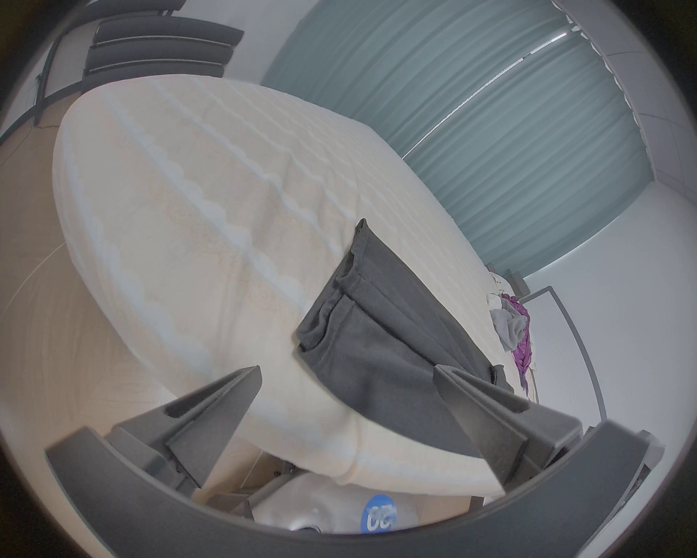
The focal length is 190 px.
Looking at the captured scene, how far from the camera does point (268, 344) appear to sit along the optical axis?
107 millimetres

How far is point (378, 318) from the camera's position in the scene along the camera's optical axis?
0.167m

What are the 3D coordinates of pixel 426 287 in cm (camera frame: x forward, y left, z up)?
(26.9, -11.6, -1.2)

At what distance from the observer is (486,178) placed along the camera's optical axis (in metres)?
1.218

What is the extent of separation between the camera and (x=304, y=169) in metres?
0.227

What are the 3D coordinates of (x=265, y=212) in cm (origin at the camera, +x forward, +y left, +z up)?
(15.1, 7.2, 5.8)

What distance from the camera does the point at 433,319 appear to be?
23.5 centimetres

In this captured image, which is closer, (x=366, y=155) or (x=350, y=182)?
(x=350, y=182)

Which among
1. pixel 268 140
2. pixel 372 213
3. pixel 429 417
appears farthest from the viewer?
pixel 372 213

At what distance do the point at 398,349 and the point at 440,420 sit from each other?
0.098 m

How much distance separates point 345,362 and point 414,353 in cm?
9.0

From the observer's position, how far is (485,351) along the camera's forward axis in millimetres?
368

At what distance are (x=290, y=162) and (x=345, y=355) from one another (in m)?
0.233

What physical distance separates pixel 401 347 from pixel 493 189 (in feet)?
5.852

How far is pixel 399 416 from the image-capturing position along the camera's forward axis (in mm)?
135

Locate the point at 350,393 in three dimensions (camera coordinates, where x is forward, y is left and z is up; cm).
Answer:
(12.0, -0.2, -8.0)

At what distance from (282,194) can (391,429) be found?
0.238 meters

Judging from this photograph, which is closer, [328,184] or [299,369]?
[299,369]

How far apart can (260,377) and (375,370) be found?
0.086m

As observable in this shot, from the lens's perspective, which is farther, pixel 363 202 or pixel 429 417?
pixel 363 202

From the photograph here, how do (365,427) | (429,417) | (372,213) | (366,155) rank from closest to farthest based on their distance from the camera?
(365,427) < (429,417) < (372,213) < (366,155)

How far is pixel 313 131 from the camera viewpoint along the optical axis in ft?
1.091

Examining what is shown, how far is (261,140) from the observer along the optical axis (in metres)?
0.198
